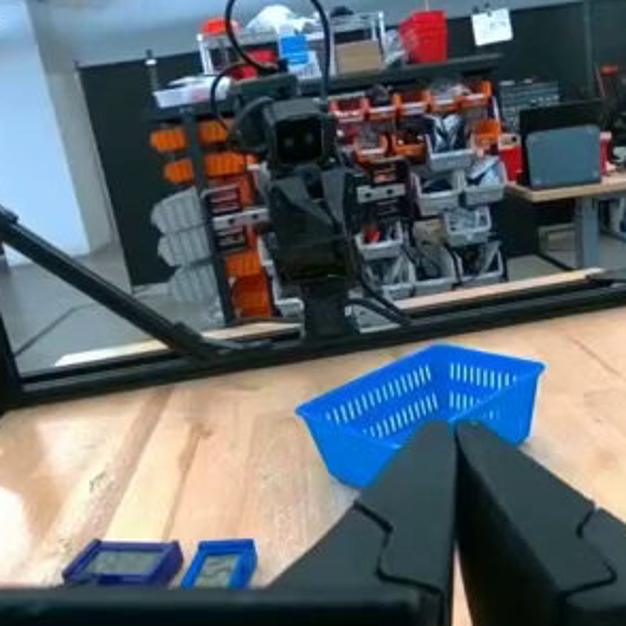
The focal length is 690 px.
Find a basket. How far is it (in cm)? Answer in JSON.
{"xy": [452, 382], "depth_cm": 56.2}
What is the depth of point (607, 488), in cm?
43.9
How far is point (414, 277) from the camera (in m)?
2.31
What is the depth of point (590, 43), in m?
3.62
